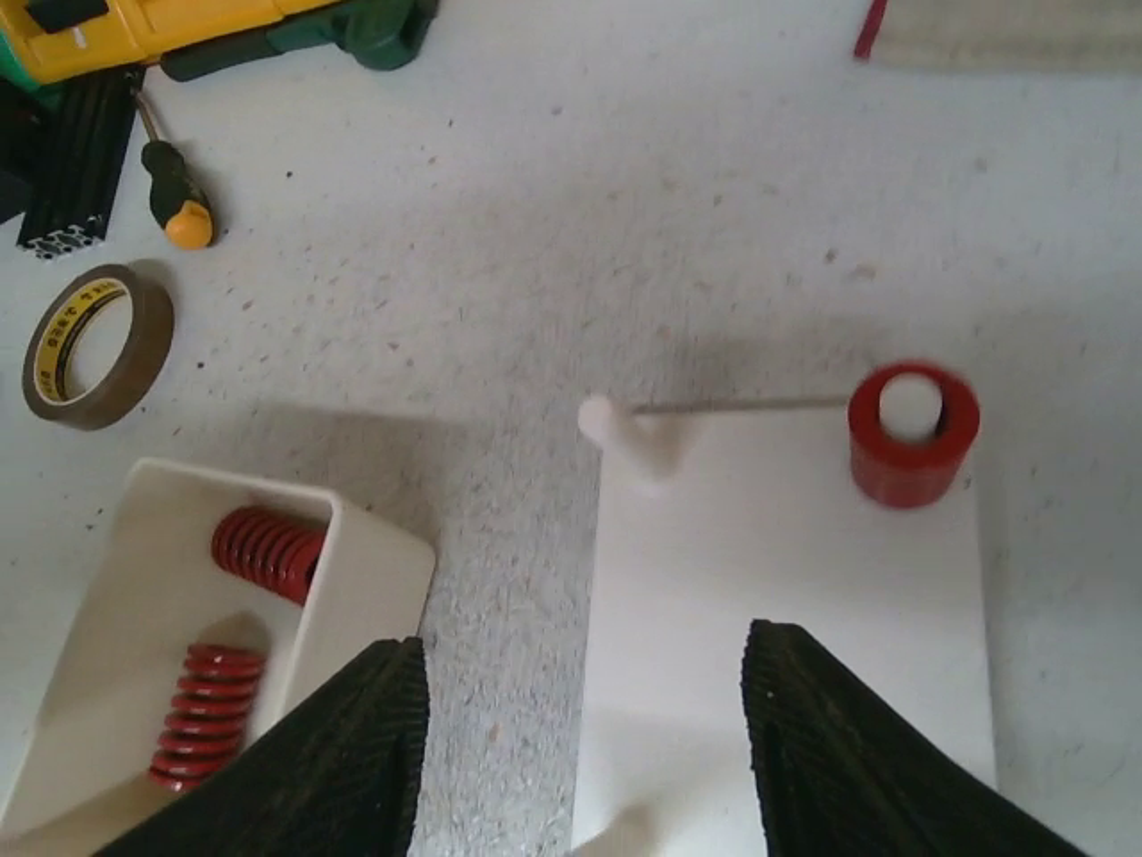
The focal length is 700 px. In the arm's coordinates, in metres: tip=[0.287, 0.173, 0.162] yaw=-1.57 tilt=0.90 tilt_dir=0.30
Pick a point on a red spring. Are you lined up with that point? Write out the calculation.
Red spring: at (200, 740)
Where the gripper would land if lowered straight down: (731, 683)
Error right in the picture ≈ -0.201 m
Error up in the picture ≈ -0.021 m
Picture right, in the arm's axes = (cos(yaw), sin(yaw)) = (cos(-1.57), sin(-1.57)) = (0.001, -1.000)
Picture up, in the arm's axes = (-sin(yaw), cos(yaw)) = (1.000, 0.001)
Move = error right × picture right + error up × picture up = -0.201 × (0.001, -1.000) + (-0.021) × (1.000, 0.001) = (-0.021, 0.201) m
Target = tip + move = (0.287, 0.173) + (-0.021, 0.201) = (0.266, 0.374) m
Length of the move = √((-0.021)² + 0.201²) = 0.202 m
Lined up (within 0.02 m)? 0.202 ≥ 0.02, so no
